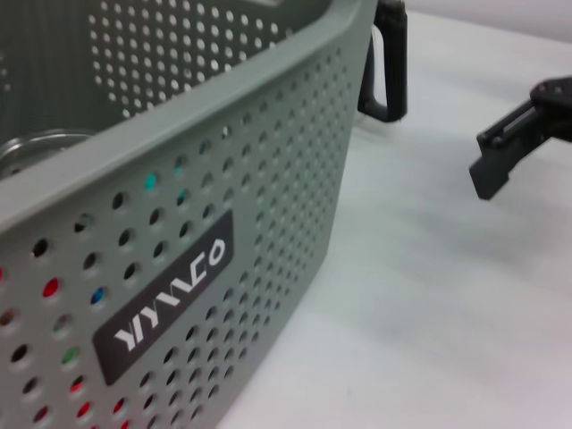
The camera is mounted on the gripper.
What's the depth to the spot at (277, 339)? 27.0 cm.
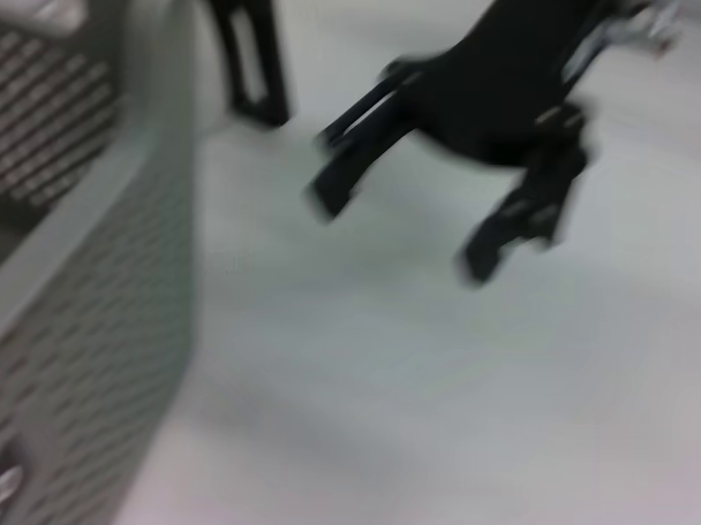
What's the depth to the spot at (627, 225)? 45.3 cm.
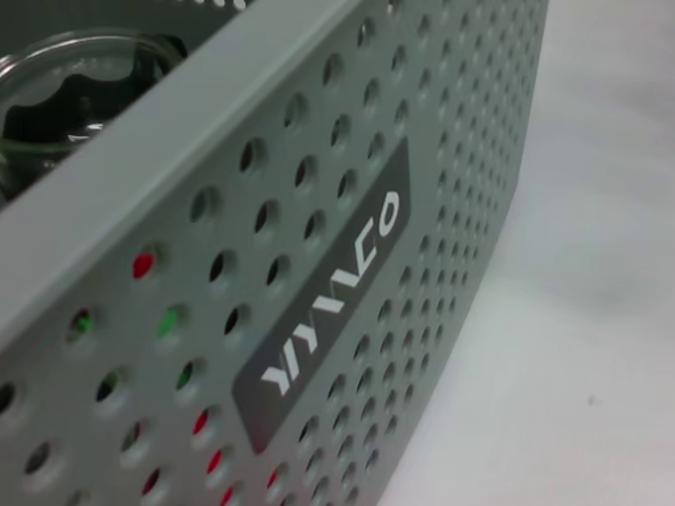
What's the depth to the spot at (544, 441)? 22.6 cm.
